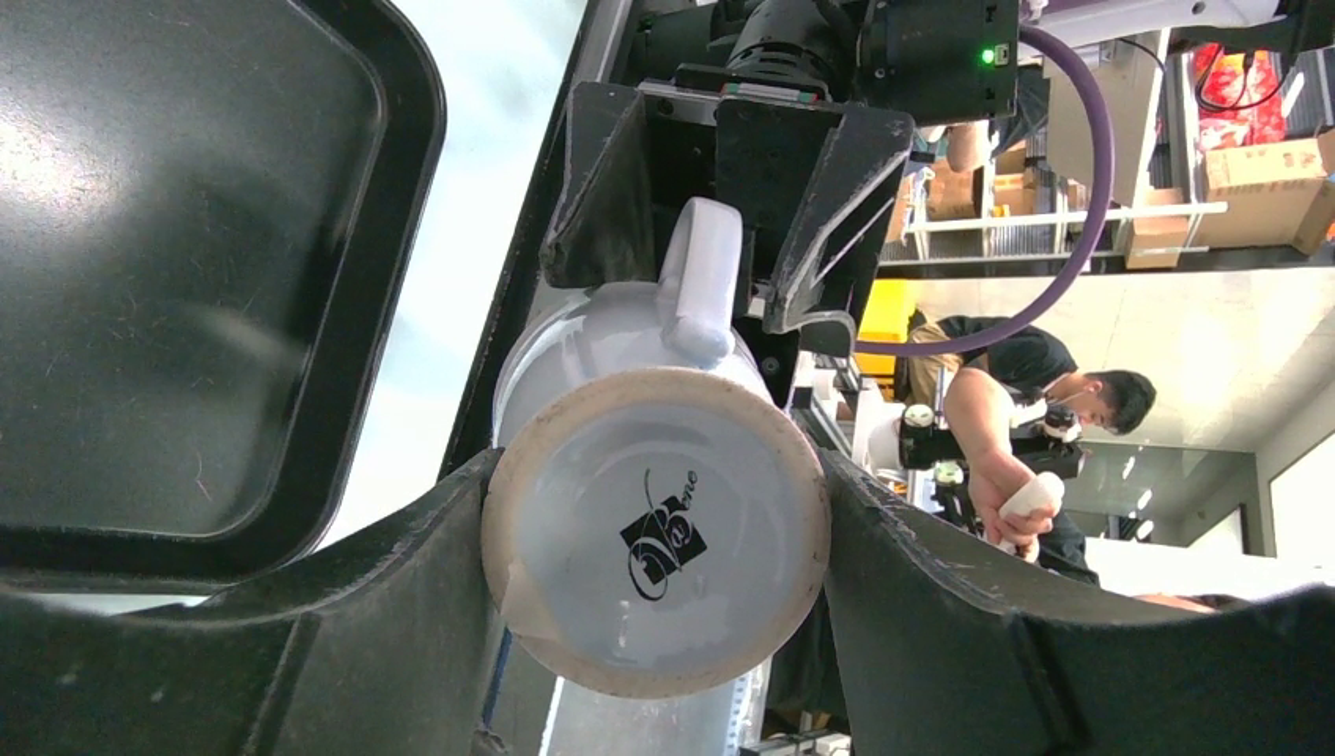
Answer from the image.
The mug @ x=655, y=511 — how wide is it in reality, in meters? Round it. 0.06
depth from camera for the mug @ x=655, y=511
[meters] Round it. 0.13
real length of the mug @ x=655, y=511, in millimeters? 90
